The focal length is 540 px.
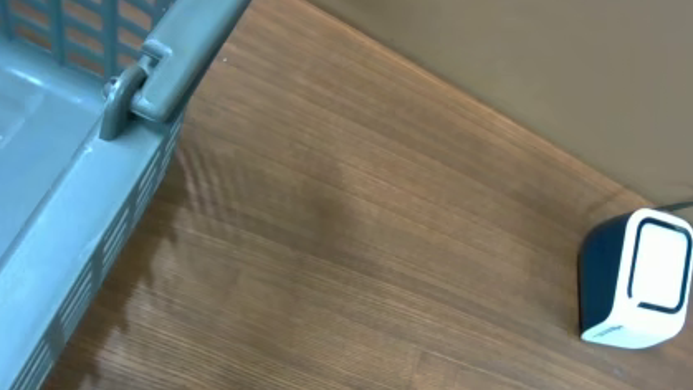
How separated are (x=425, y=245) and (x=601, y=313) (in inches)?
6.88

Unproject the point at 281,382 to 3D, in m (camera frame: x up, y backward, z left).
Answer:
(-0.141, -0.400, 0.048)

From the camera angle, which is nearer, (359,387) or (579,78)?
(359,387)

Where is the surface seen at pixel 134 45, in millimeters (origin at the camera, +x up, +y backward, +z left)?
(97, -374, 138)

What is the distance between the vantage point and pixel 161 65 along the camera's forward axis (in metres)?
0.154

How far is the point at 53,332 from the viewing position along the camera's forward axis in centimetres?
13.1

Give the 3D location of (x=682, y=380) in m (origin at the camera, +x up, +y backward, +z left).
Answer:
(-0.195, -0.518, -0.353)

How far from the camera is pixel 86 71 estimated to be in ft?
1.348

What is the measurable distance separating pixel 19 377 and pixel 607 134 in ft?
1.846

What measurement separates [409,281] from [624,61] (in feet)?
0.912

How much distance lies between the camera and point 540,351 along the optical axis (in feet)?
1.574

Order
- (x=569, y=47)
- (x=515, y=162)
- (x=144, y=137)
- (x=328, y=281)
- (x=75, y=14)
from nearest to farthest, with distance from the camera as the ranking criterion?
1. (x=144, y=137)
2. (x=75, y=14)
3. (x=328, y=281)
4. (x=569, y=47)
5. (x=515, y=162)

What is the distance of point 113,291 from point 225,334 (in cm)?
8.4

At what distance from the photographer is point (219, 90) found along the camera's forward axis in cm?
48.4

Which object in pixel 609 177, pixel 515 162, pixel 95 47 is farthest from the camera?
pixel 609 177

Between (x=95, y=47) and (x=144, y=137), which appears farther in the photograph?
(x=95, y=47)

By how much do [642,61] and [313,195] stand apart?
316 millimetres

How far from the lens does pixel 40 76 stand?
0.412 m

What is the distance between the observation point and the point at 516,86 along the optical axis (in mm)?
544

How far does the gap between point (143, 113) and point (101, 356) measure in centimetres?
28.2

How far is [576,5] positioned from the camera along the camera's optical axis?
0.446 metres

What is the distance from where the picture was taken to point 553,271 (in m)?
0.519
